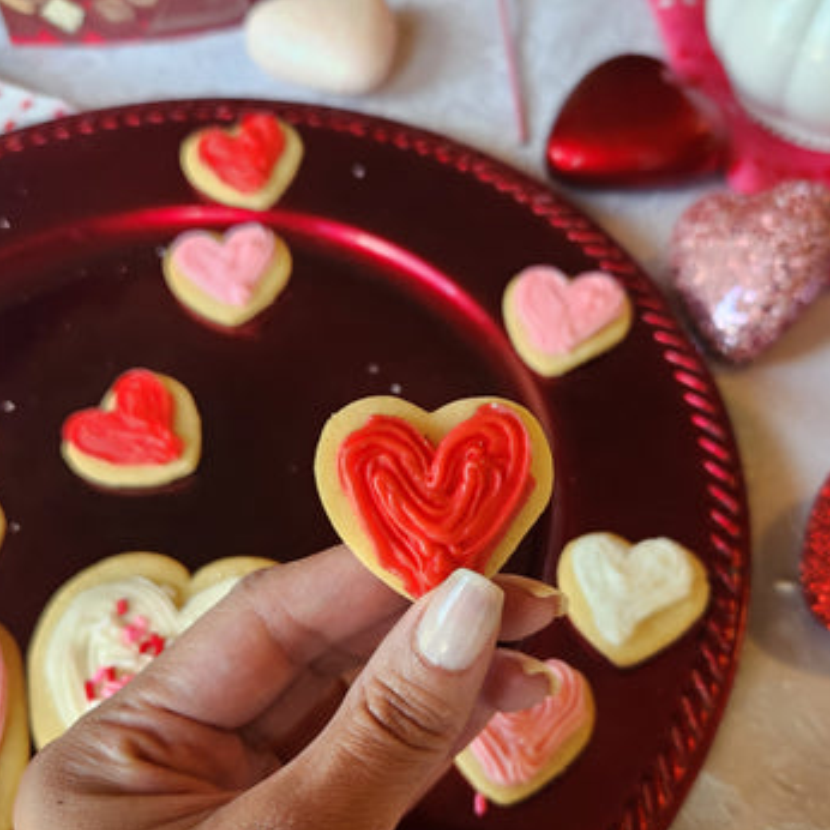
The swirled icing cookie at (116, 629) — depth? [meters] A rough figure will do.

The swirled icing cookie at (116, 629) sits about 0.46m away.

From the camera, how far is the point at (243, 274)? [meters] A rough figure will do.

I'd say 0.53m.

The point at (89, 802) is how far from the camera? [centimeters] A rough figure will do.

Roughly 37cm.

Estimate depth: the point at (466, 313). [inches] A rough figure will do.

Close to 21in.

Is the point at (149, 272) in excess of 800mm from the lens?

No.

